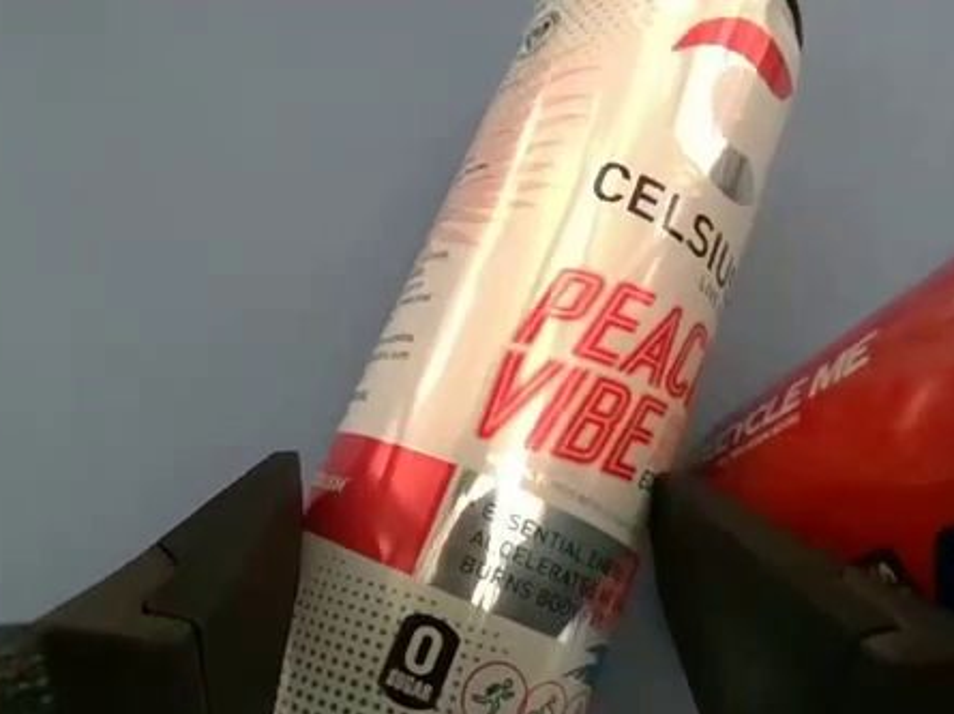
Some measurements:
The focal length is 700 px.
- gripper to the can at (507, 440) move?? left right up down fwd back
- From the current fingertip position, the can at (507, 440) is reached by moving 0.1 centimetres right, 1.6 centimetres up and 0.9 centimetres back.
